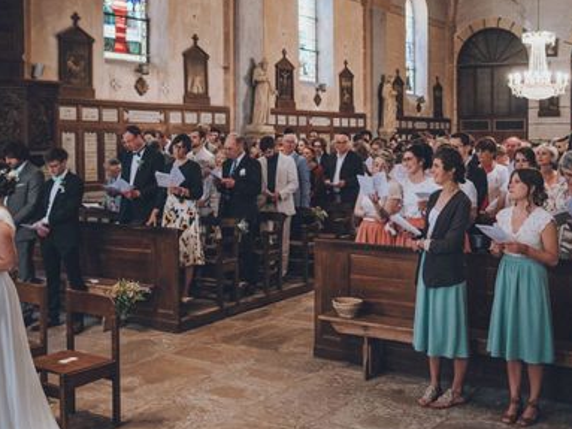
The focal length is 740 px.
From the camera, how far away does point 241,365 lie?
6115mm

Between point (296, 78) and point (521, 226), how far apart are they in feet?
41.7

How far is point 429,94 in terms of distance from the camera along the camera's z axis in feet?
71.8

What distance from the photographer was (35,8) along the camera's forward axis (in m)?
11.4

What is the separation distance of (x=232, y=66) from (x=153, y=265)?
8.17 metres

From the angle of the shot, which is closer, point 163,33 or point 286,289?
point 286,289

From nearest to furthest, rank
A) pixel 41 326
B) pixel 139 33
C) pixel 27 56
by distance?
pixel 41 326 → pixel 27 56 → pixel 139 33

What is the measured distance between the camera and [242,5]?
1468 cm

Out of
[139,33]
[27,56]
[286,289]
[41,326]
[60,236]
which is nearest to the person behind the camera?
[41,326]

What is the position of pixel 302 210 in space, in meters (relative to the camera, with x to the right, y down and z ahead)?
(0.22, -0.06, 9.80)

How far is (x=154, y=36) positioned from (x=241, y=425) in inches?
401

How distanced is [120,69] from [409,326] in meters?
8.93

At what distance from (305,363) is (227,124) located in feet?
30.5

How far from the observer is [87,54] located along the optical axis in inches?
482

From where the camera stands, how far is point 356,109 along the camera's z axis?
748 inches

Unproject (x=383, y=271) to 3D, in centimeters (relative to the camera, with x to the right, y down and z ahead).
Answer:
(77, 45, 591)

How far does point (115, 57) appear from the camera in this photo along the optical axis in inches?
511

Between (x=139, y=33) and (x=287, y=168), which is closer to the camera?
(x=287, y=168)

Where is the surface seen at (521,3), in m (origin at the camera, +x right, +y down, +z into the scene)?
(7.07, -6.31, 21.36)

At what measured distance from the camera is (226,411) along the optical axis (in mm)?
5099

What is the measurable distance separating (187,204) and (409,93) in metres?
14.9

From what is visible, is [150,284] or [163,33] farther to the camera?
[163,33]

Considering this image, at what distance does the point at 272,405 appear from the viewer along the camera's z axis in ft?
17.0
